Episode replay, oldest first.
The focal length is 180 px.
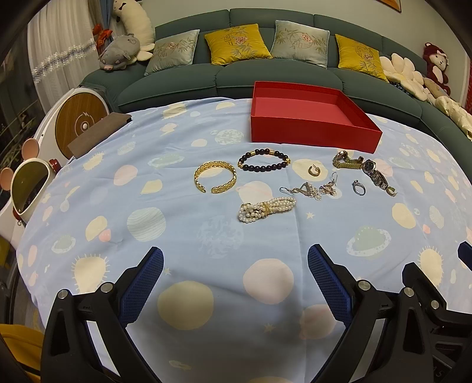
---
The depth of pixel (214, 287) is 15.4 cm.
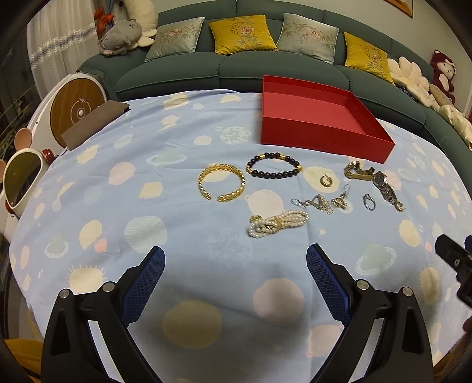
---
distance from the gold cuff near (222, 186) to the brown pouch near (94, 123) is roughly 42.4 cm
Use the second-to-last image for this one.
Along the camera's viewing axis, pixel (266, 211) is 19.9 cm out.
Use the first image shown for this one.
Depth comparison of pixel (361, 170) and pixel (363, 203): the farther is pixel (361, 170).
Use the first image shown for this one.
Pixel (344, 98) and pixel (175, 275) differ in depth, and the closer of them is pixel (175, 275).
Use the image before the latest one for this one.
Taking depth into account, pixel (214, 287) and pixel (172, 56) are 146.8 cm apart.
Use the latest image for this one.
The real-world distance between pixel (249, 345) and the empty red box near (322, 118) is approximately 40.8 cm.
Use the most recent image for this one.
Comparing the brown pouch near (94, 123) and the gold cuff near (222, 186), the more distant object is the brown pouch.
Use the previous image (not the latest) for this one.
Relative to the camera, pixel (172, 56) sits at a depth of 98.3 cm.
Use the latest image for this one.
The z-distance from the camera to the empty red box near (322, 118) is 33.7 cm.
